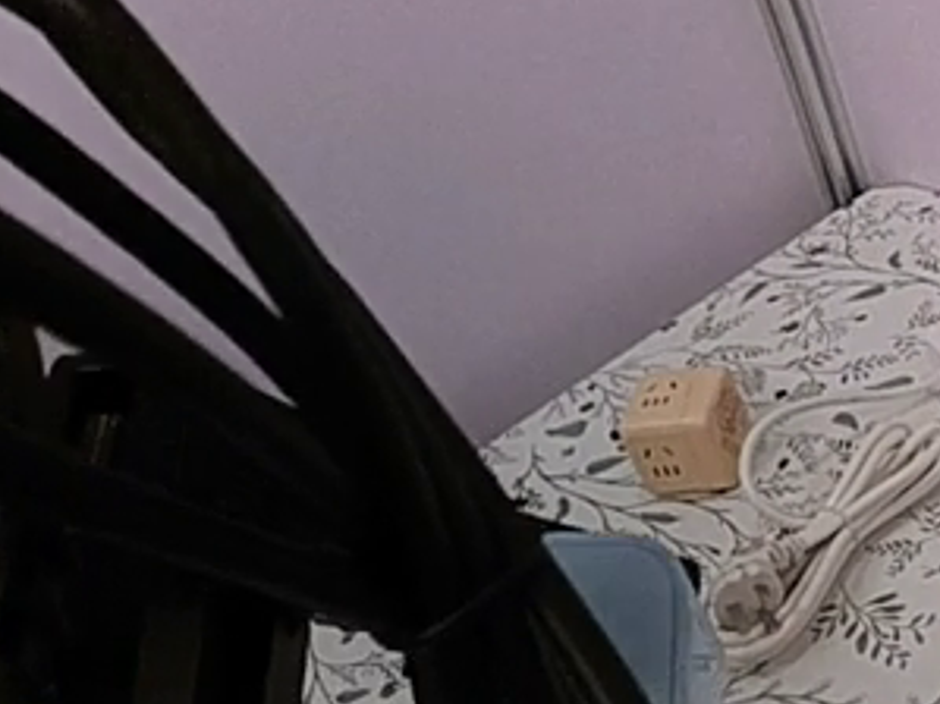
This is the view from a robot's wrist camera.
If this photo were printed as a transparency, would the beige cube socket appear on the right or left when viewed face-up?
right
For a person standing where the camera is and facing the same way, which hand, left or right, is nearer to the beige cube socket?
right
